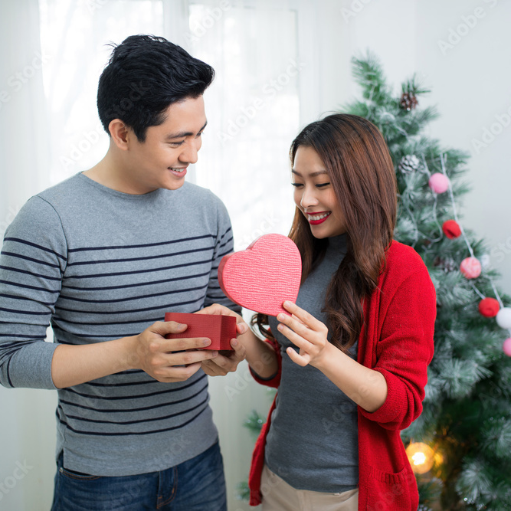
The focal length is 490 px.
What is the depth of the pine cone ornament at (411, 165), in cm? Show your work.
Edge pixels: (398, 167), (419, 160)
Actual size ~ 8.6 cm
Apparent size = sqrt((419 - 398)**2 + (167 - 160)**2) = 22 px
Distance from the camera = focal length * actual size / apparent size = 490 * 8.6 / 22 = 191.5 cm
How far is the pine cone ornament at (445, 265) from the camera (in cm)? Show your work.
Edge pixels: (433, 261), (458, 267)
Actual size ~ 10.1 cm
Apparent size = sqrt((458 - 433)**2 + (267 - 261)**2) = 26 px
Distance from the camera = focal length * actual size / apparent size = 490 * 10.1 / 26 = 190.3 cm
